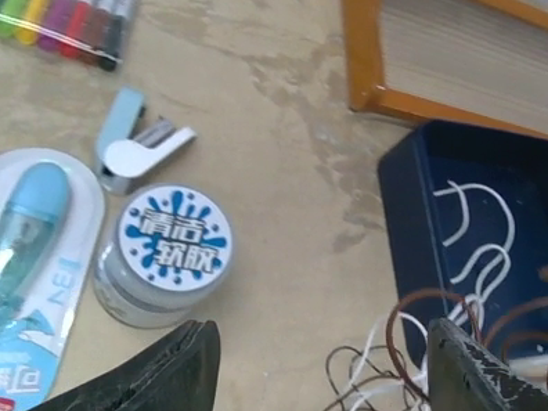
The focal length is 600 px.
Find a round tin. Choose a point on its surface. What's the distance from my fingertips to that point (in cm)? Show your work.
Where the fingertips would meet: at (320, 333), depth ≈ 14.8 cm
Round tin: at (165, 255), depth ≈ 30.2 cm
Ahead = object depth - fingertip depth = 30.2 - 14.8 = 15.4 cm
Right of the fingertips ≈ -8.7 cm
Down from the fingertips ≈ -1.3 cm
Total distance = √(ahead² + right² + down²) = √(15.4² + (-8.7)² + (-1.3)²) = 17.7 cm
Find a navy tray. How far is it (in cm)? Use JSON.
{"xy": [532, 170], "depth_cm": 56.8}
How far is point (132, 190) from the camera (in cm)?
37.3
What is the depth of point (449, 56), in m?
0.574
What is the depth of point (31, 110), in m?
0.365
